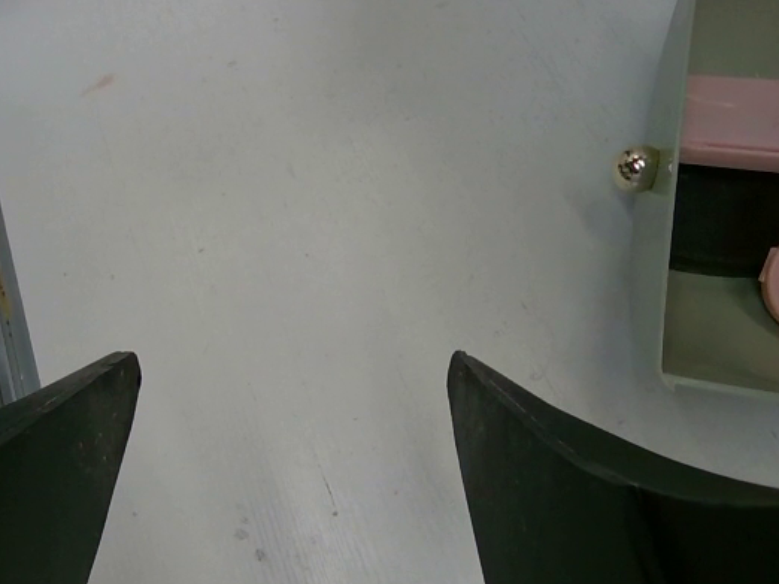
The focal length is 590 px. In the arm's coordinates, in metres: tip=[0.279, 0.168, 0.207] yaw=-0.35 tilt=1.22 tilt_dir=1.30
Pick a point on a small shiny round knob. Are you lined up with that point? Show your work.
Small shiny round knob: at (636, 168)
Going straight down, the gripper lands at: (375, 442)
Offset right in the image ≈ 0.135 m
Offset up in the image ≈ 0.120 m
Image right, in the arm's axes = (cos(yaw), sin(yaw)) = (cos(-0.35), sin(-0.35)) = (0.939, -0.343)
Image up, in the arm's axes = (-sin(yaw), cos(yaw)) = (0.343, 0.939)
Move = offset right × image right + offset up × image up = 0.135 × (0.939, -0.343) + 0.120 × (0.343, 0.939) = (0.168, 0.066) m
Target = tip + move = (0.279, 0.168) + (0.168, 0.066) = (0.447, 0.234) m
Distance to move = √(0.168² + 0.066²) = 0.180 m
Lined up (within 0.02 m)? 0.180 ≥ 0.02, so no
